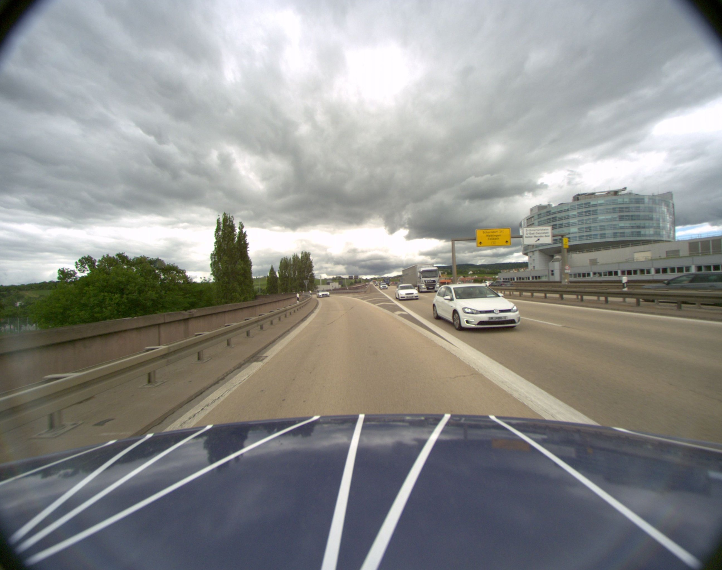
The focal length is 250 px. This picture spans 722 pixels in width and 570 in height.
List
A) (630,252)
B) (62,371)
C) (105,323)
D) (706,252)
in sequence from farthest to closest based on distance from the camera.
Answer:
(630,252)
(706,252)
(105,323)
(62,371)

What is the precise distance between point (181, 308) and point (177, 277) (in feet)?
34.0

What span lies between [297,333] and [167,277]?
40987mm

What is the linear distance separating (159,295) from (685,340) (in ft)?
151

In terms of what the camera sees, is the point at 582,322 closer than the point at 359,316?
Yes

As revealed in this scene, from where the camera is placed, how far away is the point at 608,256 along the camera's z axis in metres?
69.8

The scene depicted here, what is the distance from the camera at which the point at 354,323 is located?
11395 millimetres

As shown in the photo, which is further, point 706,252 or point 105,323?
point 706,252

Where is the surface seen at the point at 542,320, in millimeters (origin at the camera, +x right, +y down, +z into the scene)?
(6665, 1204, 9406)

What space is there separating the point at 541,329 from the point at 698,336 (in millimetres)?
3070

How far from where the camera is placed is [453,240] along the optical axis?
34567 mm

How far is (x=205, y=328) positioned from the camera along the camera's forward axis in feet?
24.5

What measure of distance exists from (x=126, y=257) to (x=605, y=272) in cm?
11182

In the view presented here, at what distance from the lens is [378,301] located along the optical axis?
23.5 metres

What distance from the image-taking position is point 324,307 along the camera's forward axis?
20.8 meters

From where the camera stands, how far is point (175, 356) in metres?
4.19

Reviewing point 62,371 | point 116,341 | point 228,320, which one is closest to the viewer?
point 62,371

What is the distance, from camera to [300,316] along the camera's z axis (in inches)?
598

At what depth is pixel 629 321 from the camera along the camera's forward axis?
27.1ft

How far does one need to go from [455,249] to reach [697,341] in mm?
29915

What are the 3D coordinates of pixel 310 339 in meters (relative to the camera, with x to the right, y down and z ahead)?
(-1.74, 1.73, 8.47)

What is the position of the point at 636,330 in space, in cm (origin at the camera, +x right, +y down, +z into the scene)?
(753, 117, 697)
